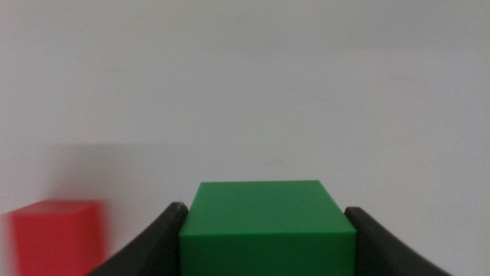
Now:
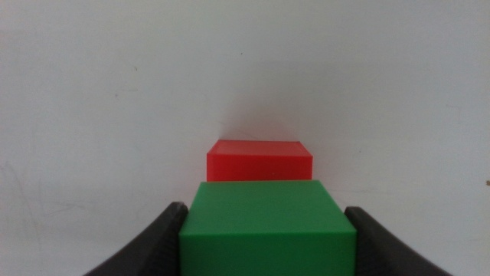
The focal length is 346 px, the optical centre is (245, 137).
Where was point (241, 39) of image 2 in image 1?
[62, 127]
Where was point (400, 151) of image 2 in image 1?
hidden
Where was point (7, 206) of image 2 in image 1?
out of view
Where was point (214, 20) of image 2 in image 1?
[43, 115]
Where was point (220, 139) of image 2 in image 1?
[48, 198]
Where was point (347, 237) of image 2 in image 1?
on the gripper
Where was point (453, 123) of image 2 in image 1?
hidden
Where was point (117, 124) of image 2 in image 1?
out of view
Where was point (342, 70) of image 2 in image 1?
[135, 147]
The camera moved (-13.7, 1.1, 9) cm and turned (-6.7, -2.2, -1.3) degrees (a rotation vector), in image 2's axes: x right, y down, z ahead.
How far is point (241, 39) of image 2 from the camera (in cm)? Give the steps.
Match in image 1: (62, 127)
Lens distortion: small
Corrected for the turn = (62, 127) rotated by (6.7, 2.2, 1.3) degrees = (78, 83)
Disparity in x = 78 - 241 = -163 px
Pixels from centre = 78 - 245 = -167 px
Depth = (focal length * move right - pixels from centre * move ahead) / disparity = (346 * (-13.7) - (-167) * 9) / (-163) = (-4740.2 - (-1503)) / (-163) = -3237.2 / (-163) = 19.9 cm
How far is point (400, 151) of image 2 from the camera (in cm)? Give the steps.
Match in image 1: hidden, so can't triangulate
Depth ~ 20.7 cm
